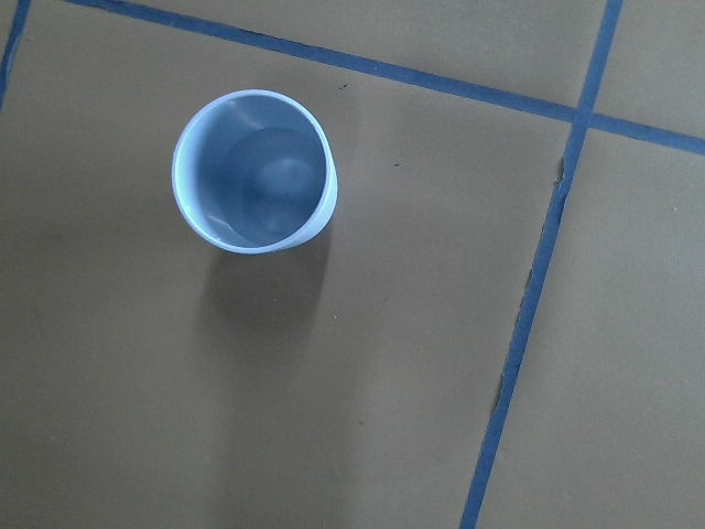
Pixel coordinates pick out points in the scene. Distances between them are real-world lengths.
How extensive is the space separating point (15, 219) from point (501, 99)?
0.349 meters

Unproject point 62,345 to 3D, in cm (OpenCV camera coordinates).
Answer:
(-20.6, 5.8, 35.9)

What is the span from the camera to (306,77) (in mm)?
349

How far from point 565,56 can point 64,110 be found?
347 millimetres

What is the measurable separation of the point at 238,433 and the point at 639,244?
0.296m

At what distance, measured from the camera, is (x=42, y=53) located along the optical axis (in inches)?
14.25

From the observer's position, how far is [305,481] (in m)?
0.347

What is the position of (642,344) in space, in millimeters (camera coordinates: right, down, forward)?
(188, 53, 332)

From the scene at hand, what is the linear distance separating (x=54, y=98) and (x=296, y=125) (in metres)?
0.202

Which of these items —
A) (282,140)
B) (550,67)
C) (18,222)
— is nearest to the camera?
(282,140)

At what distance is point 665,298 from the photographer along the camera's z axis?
331 mm

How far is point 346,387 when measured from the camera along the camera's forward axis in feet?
1.133

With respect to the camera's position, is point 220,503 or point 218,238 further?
point 220,503

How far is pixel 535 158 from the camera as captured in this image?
0.337 m

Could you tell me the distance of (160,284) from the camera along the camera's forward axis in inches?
13.97

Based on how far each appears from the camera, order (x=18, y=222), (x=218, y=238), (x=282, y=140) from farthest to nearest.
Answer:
(x=18, y=222) > (x=282, y=140) > (x=218, y=238)

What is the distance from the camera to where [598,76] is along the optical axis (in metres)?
0.334

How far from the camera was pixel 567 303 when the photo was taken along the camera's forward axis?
1.100 feet

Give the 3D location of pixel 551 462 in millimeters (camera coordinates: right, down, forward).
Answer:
(130, 132, 336)

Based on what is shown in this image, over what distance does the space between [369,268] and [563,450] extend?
175mm

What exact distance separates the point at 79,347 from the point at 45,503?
0.114 m

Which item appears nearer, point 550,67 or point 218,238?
point 218,238
